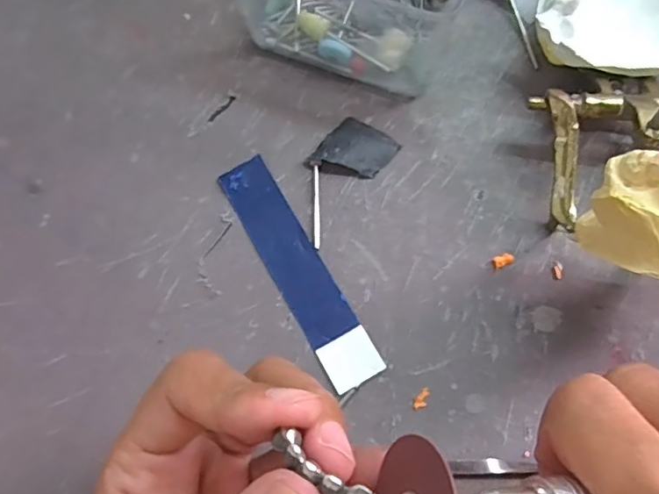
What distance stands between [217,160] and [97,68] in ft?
0.25

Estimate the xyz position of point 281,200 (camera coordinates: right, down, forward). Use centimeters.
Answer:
(-2.0, -2.0, 23.4)

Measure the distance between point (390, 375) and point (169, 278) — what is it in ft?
0.32

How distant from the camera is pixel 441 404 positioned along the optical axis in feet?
0.69

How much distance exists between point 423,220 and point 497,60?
85 millimetres

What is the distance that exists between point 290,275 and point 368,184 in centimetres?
5.1

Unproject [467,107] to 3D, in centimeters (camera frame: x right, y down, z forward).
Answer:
(6.1, -6.2, 24.6)

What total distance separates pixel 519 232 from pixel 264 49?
5.48 inches

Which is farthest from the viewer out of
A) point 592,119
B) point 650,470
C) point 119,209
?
point 119,209

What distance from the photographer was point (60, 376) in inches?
8.50

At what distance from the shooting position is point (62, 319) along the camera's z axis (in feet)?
0.73

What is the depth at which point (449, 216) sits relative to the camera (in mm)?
230

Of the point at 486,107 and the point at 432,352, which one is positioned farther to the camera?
the point at 486,107

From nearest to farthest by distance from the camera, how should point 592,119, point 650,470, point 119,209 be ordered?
point 650,470 < point 592,119 < point 119,209

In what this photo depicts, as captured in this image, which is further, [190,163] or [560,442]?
[190,163]

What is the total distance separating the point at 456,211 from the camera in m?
0.23

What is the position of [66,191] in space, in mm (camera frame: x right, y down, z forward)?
(-114, -24, 241)

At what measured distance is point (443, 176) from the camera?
23.6cm

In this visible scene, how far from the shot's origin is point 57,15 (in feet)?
0.87

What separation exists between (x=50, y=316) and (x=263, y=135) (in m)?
0.12

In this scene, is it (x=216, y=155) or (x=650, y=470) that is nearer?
(x=650, y=470)

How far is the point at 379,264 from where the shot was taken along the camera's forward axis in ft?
0.74

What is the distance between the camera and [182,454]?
0.536 feet
